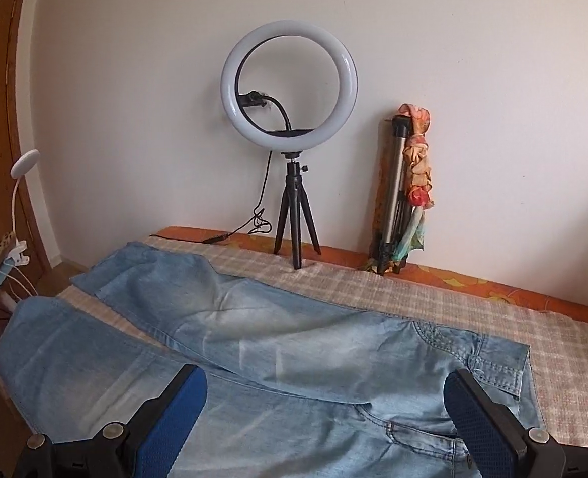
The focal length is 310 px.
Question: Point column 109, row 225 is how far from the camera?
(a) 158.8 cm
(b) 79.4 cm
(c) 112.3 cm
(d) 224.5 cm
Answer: c

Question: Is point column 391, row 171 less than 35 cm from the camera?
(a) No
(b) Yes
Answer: a

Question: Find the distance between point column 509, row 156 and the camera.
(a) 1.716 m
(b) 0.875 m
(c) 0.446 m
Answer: c

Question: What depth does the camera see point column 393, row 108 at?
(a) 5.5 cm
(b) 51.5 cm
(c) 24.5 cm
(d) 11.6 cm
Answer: b

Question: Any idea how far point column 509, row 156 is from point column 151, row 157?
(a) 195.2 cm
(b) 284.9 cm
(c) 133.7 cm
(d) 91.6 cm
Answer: d

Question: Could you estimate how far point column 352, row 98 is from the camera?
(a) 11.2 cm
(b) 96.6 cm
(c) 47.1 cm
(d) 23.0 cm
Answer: c

